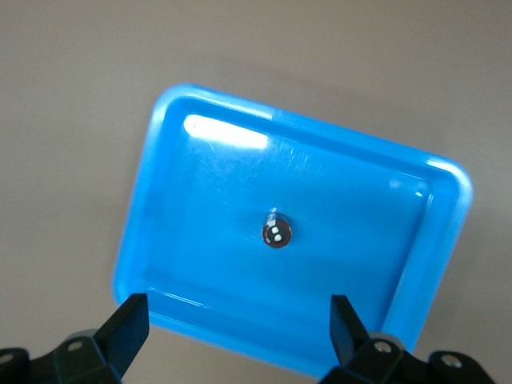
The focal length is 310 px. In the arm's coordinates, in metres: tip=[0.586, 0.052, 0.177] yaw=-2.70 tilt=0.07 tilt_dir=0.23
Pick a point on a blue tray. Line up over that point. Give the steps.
Blue tray: pixel (376, 208)
Going straight down, the gripper lands at: (261, 237)
Error right in the image ≈ 0.127 m
Error up in the image ≈ 0.033 m
Image right, in the arm's axes = (cos(yaw), sin(yaw)) = (cos(-2.70), sin(-2.70)) = (-0.904, -0.427)
Image up, in the arm's axes = (-sin(yaw), cos(yaw)) = (0.427, -0.904)
Move = error right × image right + error up × image up = 0.127 × (-0.904, -0.427) + 0.033 × (0.427, -0.904) = (-0.101, -0.084) m
Target = tip + move = (0.586, 0.052) + (-0.101, -0.084) = (0.485, -0.032) m
Distance to move = √((-0.101)² + (-0.084)²) = 0.131 m
Already lined up (within 0.02 m)? 0.131 ≥ 0.02, so no
